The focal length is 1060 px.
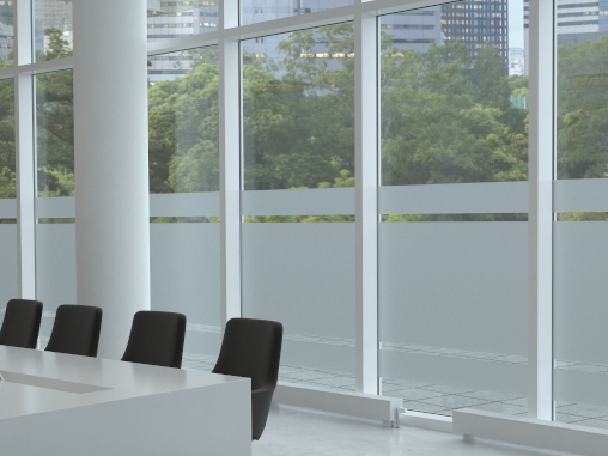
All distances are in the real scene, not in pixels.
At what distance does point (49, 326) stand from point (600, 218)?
6561 millimetres

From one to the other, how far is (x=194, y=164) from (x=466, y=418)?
3842 millimetres

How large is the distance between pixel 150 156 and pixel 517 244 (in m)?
4.22

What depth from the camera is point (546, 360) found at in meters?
7.14

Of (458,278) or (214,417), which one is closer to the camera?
(214,417)

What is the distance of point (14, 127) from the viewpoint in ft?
38.6

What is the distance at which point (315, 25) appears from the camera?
871cm

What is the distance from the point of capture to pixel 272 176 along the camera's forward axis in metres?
9.13

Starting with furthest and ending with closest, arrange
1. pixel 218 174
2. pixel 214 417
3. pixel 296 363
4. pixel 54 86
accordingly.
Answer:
pixel 54 86 > pixel 218 174 > pixel 296 363 > pixel 214 417

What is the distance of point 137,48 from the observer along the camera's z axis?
9.51 m

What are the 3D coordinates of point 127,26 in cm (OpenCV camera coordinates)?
(-155, -177, 944)

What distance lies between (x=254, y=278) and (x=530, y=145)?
3099 mm

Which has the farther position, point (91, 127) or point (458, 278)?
point (91, 127)

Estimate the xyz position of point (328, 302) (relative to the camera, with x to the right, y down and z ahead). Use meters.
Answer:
(0.20, 0.61, 8.68)

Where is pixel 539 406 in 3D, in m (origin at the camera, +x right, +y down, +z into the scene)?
(1.58, 1.20, 7.08)

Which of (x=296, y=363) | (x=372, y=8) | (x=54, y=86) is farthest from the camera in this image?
(x=54, y=86)

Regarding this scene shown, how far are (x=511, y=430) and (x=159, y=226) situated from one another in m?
4.44

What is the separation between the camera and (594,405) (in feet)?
22.8

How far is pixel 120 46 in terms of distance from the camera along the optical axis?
9403 mm

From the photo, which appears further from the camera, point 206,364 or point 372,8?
point 206,364

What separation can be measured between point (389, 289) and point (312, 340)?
0.95 meters

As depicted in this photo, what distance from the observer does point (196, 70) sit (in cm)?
979

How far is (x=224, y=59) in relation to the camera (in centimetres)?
929
